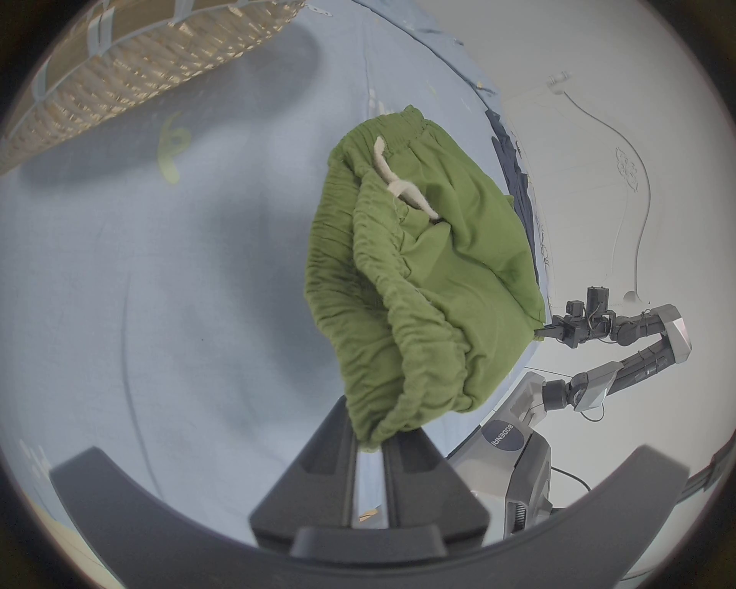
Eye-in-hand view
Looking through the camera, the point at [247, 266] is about 4 in away.
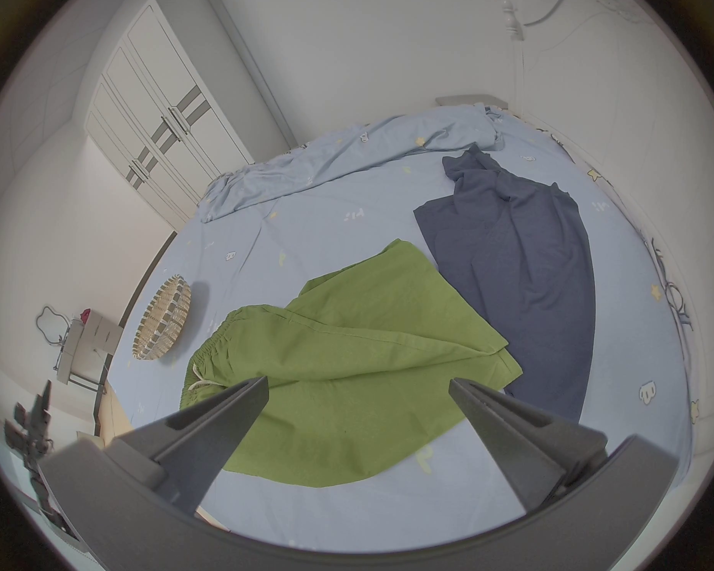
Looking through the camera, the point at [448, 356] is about 8 in away.
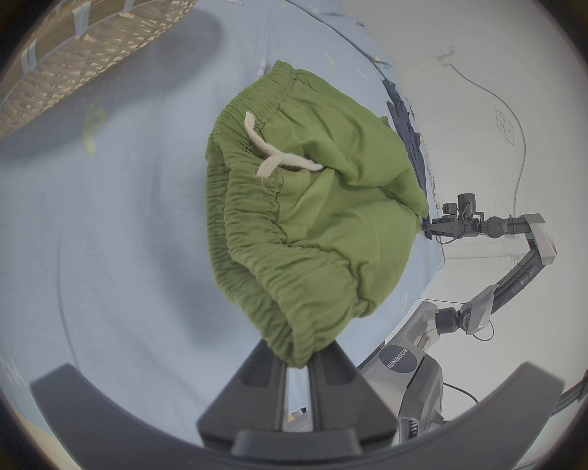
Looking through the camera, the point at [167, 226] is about 4 in away.
